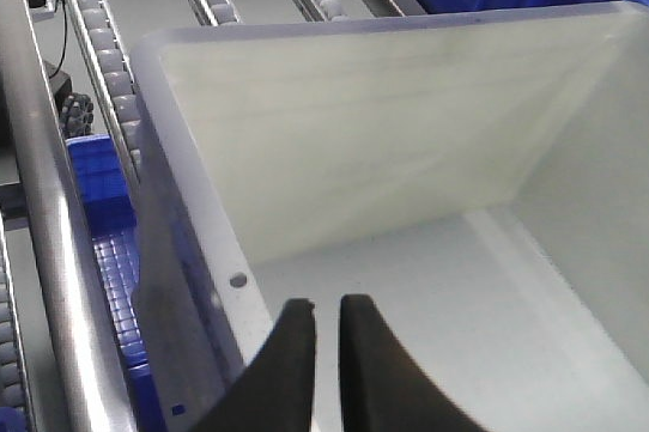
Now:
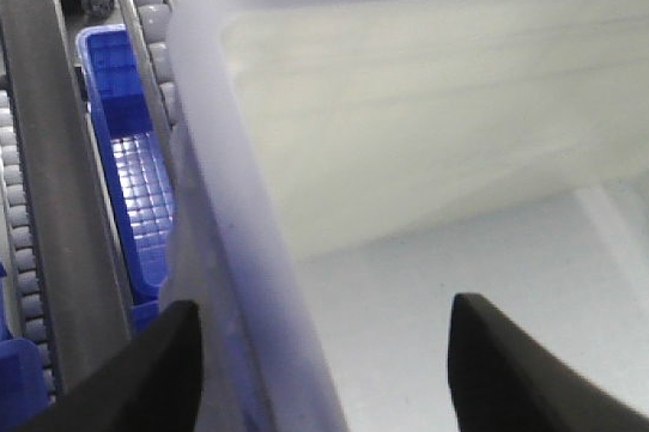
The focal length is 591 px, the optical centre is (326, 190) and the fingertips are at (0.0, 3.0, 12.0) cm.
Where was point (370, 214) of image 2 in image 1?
[293, 219]
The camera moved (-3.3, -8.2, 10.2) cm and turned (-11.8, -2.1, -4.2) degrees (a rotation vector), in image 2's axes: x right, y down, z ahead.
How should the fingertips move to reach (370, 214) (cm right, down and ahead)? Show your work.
In image 1: (293, 219)
Lens distortion: small
Without the rotation = (293, 219) rotated by (11.8, 2.1, 4.2) degrees = (317, 95)
Disparity in y = 95 - 214 = -119 px
Pixels from centre = 95 - 190 = -95 px
Depth = (focal length * move down - pixels from centre * move ahead) / disparity = (591 * (-8.2) - (-95) * 10.2) / (-119) = (-4846.2 - (-969)) / (-119) = -3877.2 / (-119) = 32.6 cm
Right of the camera = (x - centre x) * depth / focal length = (370 - 326) * 32.6 / 591 = 2.4 cm
Down from the camera = (y - centre y) * depth / focal length = (214 - 190) * 32.6 / 591 = 1.3 cm
From the fingertips = (right, down, depth) - fingertips = (2.4, 1.3, 32.6) - (0.0, 3.0, 12.0) = (2.4, -1.7, 20.6) cm
Would the fingertips close on that exact spot? no
